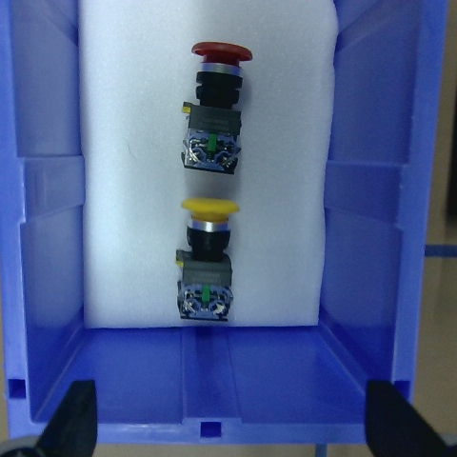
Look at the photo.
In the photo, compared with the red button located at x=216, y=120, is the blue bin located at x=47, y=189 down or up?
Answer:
down
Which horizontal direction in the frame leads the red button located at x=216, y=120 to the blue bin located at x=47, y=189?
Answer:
left
